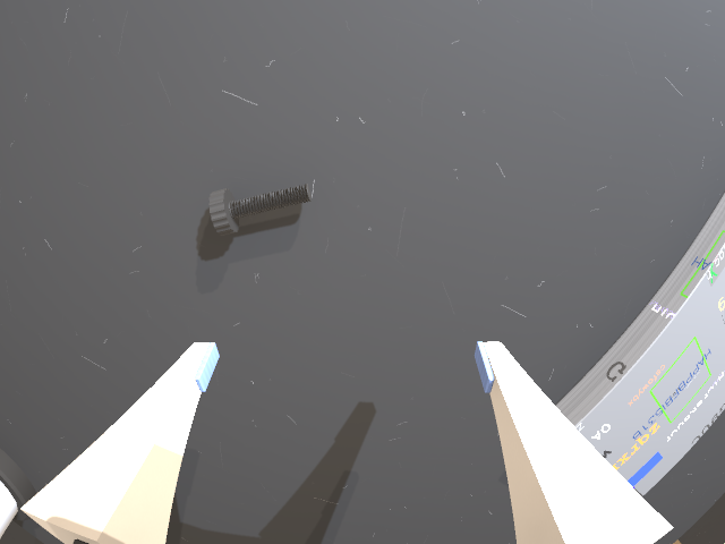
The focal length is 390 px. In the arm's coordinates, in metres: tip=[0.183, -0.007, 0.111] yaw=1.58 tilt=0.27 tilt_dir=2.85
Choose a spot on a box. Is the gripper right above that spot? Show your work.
Box: at (697, 331)
Spot straight below the gripper: (341, 297)
Offset right in the image ~ 0.214 m
Offset up in the image ~ -0.026 m
Image right, in the arm's axes = (cos(yaw), sin(yaw)) = (cos(1.58), sin(1.58)) = (-0.009, 1.000)
Image up, in the arm's axes = (-sin(yaw), cos(yaw)) = (-1.000, -0.009)
Move = offset right * image right + offset up * image up = 0.214 * (-0.009, 1.000) + (-0.026) * (-1.000, -0.009) = (0.024, 0.214) m
Target = tip + move = (0.183, -0.007) + (0.024, 0.214) = (0.207, 0.207) m
Distance to move = sqrt(0.024**2 + 0.214**2) = 0.215 m
Lined up (within 0.02 m)? 0.215 >= 0.02, so no
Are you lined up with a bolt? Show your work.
Bolt: at (232, 210)
Spot straight below the gripper: (341, 297)
Offset right in the image ~ -0.044 m
Offset up in the image ~ 0.044 m
Image right, in the arm's axes = (cos(yaw), sin(yaw)) = (cos(1.58), sin(1.58)) = (-0.009, 1.000)
Image up, in the arm's axes = (-sin(yaw), cos(yaw)) = (-1.000, -0.009)
Move = offset right * image right + offset up * image up = -0.044 * (-0.009, 1.000) + 0.044 * (-1.000, -0.009) = (-0.044, -0.044) m
Target = tip + move = (0.183, -0.007) + (-0.044, -0.044) = (0.139, -0.051) m
Distance to move = sqrt((-0.044)**2 + (-0.044)**2) = 0.062 m
Lined up (within 0.02 m)? 0.062 >= 0.02, so no
